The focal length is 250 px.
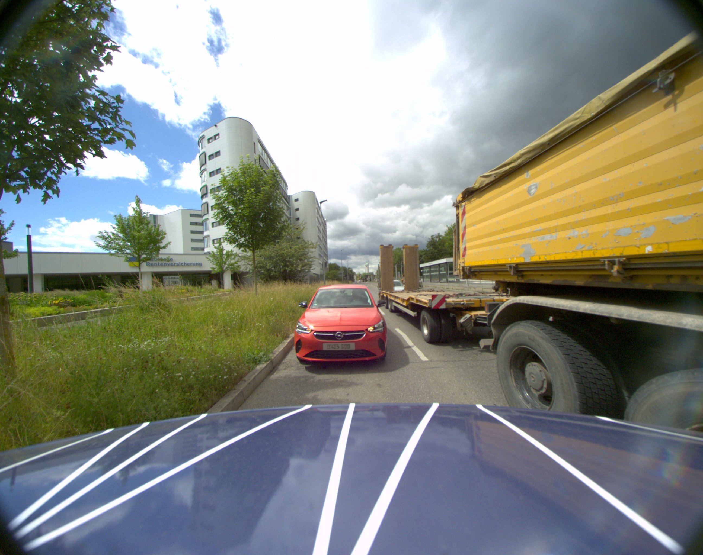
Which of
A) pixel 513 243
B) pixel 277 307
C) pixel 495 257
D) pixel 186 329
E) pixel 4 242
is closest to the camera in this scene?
pixel 513 243

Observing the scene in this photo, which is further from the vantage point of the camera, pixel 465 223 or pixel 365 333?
pixel 365 333

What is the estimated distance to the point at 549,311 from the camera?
3.01 meters

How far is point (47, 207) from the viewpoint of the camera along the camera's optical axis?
3231 mm

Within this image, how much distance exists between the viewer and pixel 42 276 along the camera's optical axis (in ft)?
94.2

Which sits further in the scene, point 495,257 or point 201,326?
point 201,326

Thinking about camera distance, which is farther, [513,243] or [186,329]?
[186,329]

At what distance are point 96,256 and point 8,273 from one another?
724 centimetres

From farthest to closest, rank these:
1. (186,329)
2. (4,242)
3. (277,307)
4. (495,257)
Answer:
(4,242), (277,307), (186,329), (495,257)

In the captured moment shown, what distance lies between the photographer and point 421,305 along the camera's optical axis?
19.5ft

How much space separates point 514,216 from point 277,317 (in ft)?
23.1

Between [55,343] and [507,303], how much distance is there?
320 inches

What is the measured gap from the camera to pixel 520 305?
2891 mm

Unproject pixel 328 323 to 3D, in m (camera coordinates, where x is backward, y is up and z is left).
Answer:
(-4.47, -0.78, 0.44)

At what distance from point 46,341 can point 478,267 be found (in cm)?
824

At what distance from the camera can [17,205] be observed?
3425 millimetres

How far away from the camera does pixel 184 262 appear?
34943mm

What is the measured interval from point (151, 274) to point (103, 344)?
37385 mm

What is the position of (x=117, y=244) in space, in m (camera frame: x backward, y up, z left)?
(-14.57, 2.13, 13.88)

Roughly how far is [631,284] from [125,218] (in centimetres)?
2105

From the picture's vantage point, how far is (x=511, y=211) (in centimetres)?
230

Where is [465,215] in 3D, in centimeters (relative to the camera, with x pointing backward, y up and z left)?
(-327, 86, -149)

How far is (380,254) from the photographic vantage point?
564 inches
